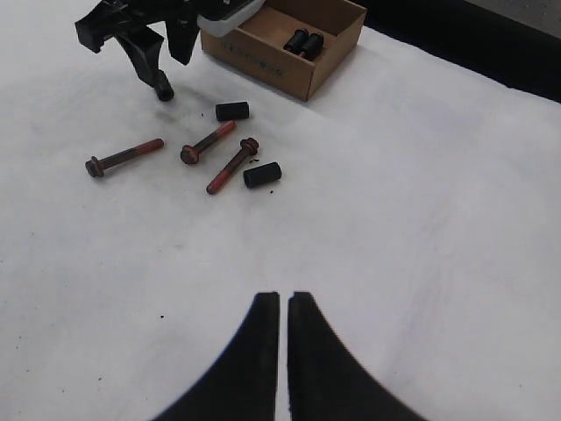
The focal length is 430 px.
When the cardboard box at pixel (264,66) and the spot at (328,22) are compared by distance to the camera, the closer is the cardboard box at pixel (264,66).
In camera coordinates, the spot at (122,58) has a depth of 51.4 centimeters.
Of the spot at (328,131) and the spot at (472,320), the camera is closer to the spot at (472,320).
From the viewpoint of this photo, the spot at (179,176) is 41.9 centimeters away.
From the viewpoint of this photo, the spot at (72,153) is 42.2 centimeters away.
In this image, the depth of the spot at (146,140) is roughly 44.2 centimeters.
